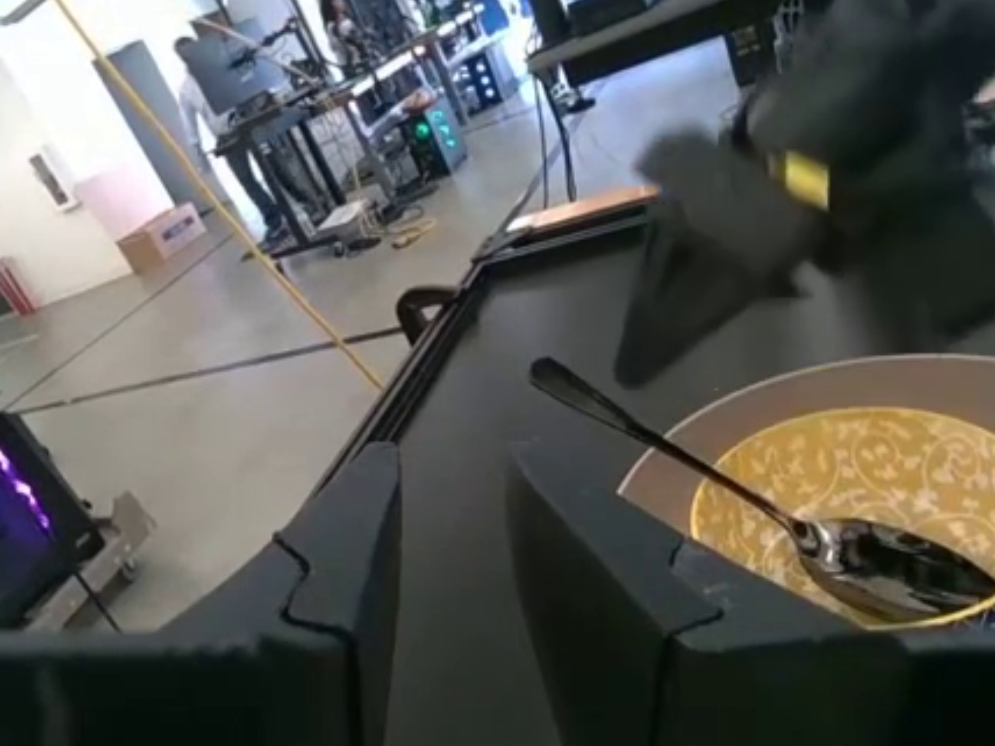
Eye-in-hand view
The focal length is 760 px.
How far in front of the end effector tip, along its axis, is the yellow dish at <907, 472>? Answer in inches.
7.1 inches ahead.

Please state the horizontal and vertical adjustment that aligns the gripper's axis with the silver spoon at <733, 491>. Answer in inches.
To line the gripper up with the silver spoon at <733, 491> in its own frame, it should move 5.3 inches to the right and 4.3 inches down.

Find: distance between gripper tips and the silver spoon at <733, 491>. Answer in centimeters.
My estimate: 25.4 centimeters.

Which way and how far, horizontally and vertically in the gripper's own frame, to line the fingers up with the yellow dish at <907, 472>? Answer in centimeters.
In the gripper's own frame, pointing the fingers straight at the yellow dish at <907, 472> calls for a shift of 20.6 centimeters to the right and 9.9 centimeters down.

